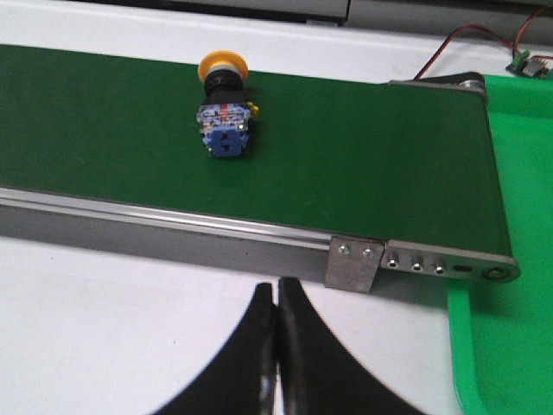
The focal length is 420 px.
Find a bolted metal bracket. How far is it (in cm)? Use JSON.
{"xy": [354, 264], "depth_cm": 29.2}
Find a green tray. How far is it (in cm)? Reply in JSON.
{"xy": [511, 347], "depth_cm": 29.0}
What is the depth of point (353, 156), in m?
0.31
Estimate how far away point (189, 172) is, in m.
0.30
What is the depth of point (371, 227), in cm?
27.3
